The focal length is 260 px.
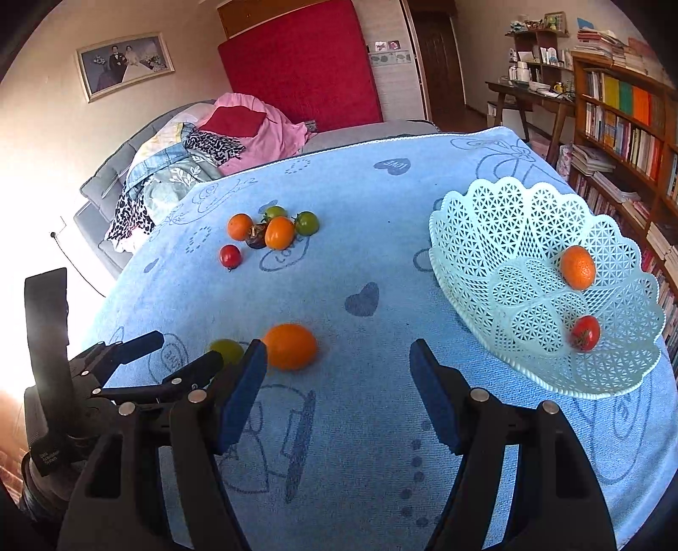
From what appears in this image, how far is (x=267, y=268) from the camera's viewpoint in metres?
0.300

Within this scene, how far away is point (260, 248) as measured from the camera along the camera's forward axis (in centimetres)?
33.2

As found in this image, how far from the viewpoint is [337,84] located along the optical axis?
241.5 cm

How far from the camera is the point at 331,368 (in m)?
0.197

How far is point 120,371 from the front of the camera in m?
0.234

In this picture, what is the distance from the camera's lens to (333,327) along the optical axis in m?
0.222

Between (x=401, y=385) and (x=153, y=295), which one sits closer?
(x=401, y=385)

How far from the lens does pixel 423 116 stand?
280.8 centimetres

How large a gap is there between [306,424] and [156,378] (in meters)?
0.181

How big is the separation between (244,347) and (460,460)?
0.668ft

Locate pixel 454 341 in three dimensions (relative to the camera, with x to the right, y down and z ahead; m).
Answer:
(0.091, 0.049, 0.182)

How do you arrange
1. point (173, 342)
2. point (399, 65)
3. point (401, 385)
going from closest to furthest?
point (401, 385)
point (173, 342)
point (399, 65)

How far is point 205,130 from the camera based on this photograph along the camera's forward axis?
140.0cm

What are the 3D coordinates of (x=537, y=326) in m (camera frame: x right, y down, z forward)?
(0.154, 0.037, 0.154)

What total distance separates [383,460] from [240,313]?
0.651 feet

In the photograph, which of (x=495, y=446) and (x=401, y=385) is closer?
(x=495, y=446)

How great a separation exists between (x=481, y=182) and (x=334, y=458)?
0.851ft

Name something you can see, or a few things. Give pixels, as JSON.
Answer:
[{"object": "lace basket", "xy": [530, 221]}]
